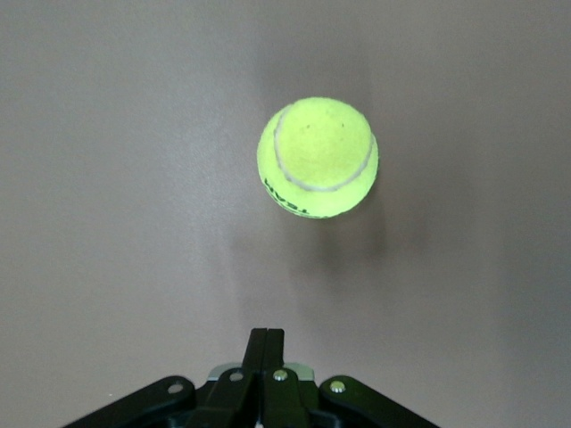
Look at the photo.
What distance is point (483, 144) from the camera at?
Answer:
219 millimeters
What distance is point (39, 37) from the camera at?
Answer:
206 millimeters
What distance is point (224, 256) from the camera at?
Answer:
226 millimeters
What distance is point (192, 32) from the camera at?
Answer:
206 millimeters
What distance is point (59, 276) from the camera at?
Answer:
229 millimeters
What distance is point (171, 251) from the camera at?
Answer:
226 millimeters
